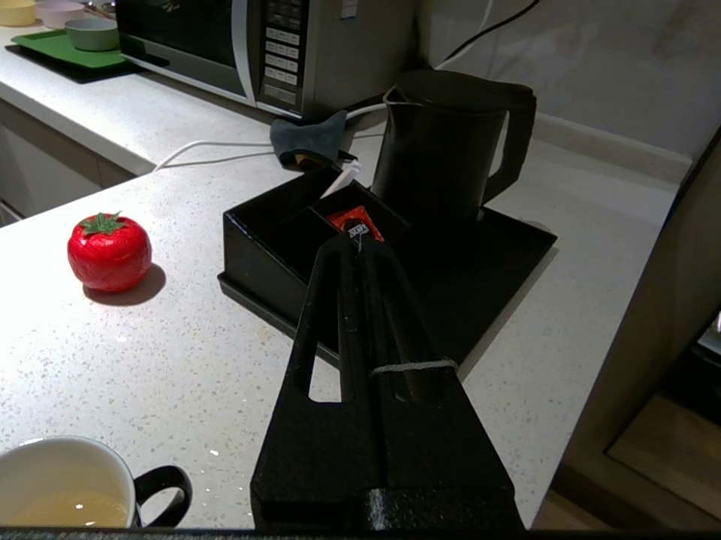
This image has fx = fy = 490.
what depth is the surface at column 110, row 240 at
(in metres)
0.43 m
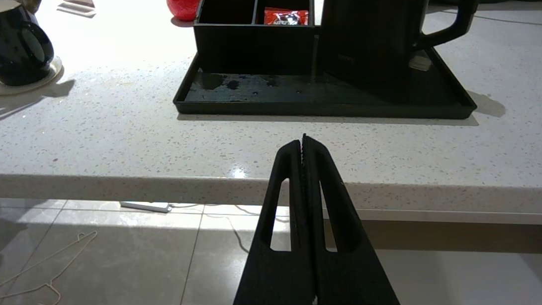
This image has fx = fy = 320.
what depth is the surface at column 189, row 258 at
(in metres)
1.08 m
